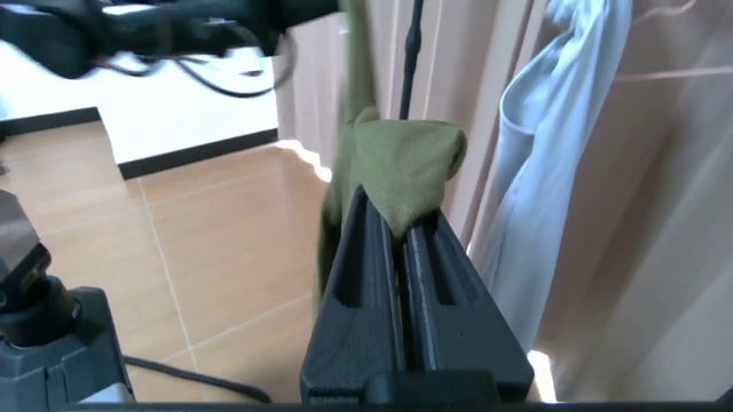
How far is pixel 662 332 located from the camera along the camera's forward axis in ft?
2.495

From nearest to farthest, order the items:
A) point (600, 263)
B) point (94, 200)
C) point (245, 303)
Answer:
point (600, 263), point (245, 303), point (94, 200)

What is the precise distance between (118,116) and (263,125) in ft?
2.129

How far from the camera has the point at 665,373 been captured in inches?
30.94

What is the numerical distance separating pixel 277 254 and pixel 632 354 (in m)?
1.081

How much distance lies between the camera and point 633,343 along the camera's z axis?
0.822 m

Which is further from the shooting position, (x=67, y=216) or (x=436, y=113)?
(x=67, y=216)

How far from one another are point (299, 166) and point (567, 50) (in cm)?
144.0

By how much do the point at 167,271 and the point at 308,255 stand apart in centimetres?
50.0

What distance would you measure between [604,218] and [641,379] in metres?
0.406

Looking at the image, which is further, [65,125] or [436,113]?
[65,125]

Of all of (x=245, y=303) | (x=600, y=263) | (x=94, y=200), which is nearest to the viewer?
(x=600, y=263)

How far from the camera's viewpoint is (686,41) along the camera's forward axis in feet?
1.823

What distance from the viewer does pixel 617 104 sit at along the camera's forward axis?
0.632 m

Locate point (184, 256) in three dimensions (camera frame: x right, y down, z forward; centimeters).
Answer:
(-65.9, 18.4, 137.3)

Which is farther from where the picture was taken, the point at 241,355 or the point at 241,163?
the point at 241,163

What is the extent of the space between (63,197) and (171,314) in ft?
3.284

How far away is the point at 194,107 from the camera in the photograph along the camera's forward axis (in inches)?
71.89

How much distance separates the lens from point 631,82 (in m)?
0.613

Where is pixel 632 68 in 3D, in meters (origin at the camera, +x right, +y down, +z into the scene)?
(0.450, -0.232, 0.614)

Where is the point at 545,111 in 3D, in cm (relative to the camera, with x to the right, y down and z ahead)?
(22.8, -11.9, 46.3)

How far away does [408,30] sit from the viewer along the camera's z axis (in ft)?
3.024

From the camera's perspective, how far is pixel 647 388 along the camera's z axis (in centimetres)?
83.7
